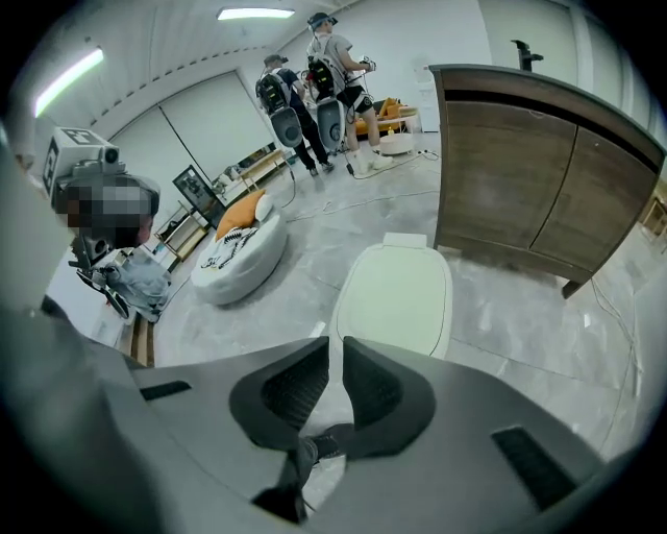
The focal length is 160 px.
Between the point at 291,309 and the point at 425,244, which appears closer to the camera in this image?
the point at 425,244

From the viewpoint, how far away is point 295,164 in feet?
10.034

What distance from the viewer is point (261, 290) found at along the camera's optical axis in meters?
1.022

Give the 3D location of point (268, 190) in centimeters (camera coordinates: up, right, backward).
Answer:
(130.0, -111.4, -249.3)

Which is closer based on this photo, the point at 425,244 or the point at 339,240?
the point at 425,244

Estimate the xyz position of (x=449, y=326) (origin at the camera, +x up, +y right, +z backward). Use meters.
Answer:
(-0.103, 0.195, -0.218)

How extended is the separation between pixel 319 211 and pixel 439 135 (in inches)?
95.84

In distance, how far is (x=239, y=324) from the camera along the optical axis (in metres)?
0.906

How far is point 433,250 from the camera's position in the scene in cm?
31.2

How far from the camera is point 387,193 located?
47.01 inches

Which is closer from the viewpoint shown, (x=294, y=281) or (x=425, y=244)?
(x=425, y=244)

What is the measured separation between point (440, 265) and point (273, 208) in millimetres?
1131

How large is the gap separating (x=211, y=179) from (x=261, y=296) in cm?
321.5

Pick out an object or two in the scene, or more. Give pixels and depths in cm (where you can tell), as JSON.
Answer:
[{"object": "round white cushion", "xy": [241, 257], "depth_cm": 86.6}, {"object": "dark wooden cabinet", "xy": [541, 176]}]

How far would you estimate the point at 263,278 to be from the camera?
3.269ft

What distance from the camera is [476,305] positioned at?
0.519 metres

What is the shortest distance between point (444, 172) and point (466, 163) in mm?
73

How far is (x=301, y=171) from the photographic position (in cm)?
246.9
